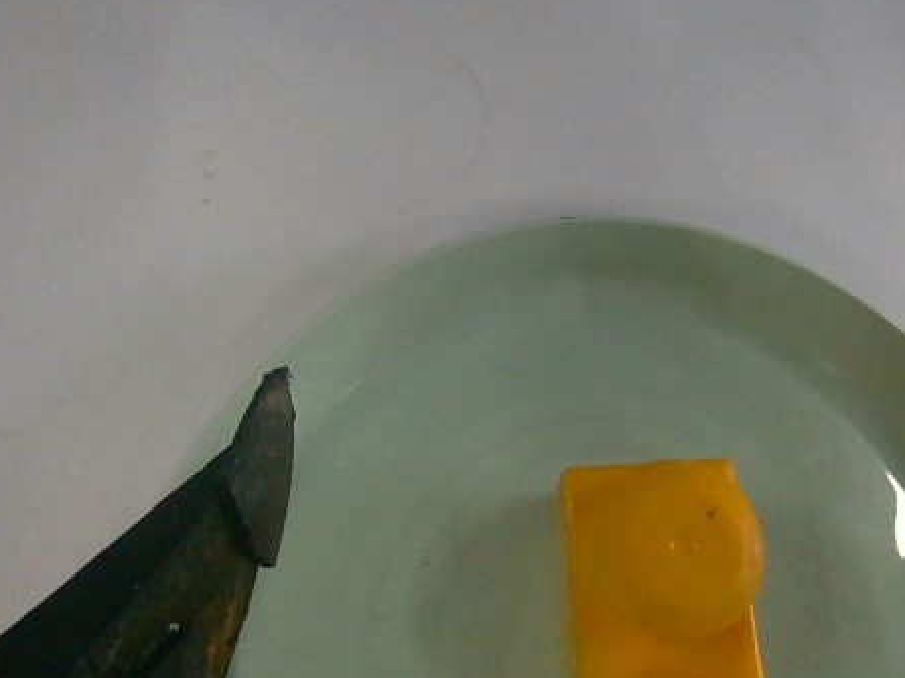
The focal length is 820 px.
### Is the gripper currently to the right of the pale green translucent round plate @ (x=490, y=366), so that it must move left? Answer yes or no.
Yes

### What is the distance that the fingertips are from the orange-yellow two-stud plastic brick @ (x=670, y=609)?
My estimate: 3.4 cm.

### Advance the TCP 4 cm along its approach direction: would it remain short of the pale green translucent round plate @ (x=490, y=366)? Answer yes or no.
Yes

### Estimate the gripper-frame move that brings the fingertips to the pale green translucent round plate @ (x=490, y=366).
It's 2.1 cm to the left, 4.2 cm down and 7.7 cm forward.

